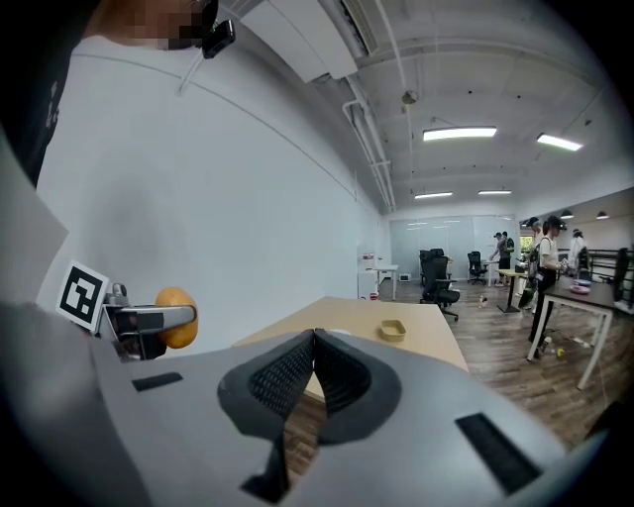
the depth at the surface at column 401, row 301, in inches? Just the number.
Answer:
112.1
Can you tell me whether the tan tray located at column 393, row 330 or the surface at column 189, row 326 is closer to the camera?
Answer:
surface at column 189, row 326
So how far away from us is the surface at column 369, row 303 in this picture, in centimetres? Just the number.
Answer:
115.4
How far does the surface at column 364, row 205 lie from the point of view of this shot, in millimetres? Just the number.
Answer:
2883
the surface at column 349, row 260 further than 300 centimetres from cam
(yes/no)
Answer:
No.
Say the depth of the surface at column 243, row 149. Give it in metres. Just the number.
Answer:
0.683
